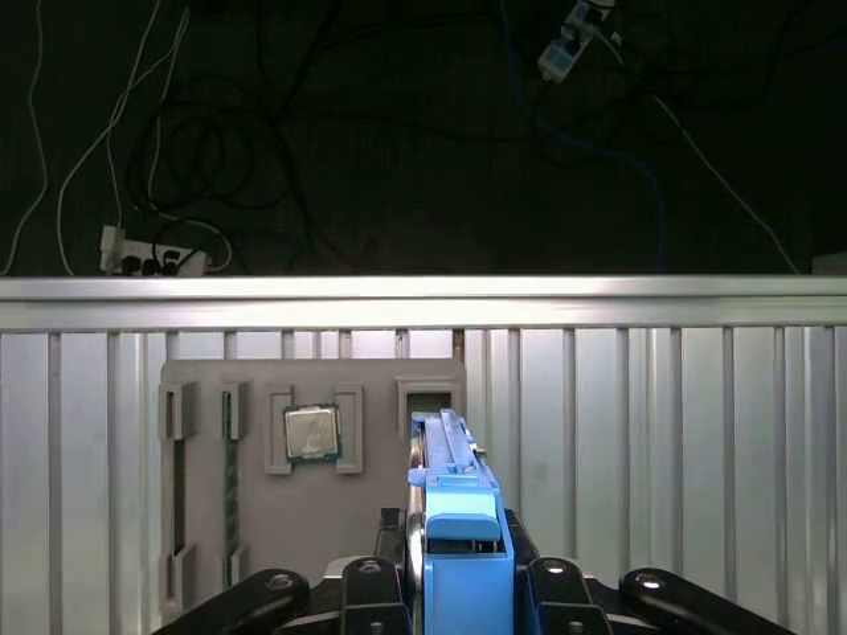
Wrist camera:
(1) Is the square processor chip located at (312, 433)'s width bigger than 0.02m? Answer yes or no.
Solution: Yes
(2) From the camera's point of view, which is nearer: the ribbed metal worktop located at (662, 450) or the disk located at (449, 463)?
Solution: Pretty sure it's the disk.
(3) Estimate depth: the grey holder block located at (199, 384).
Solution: The depth is 0.351m.
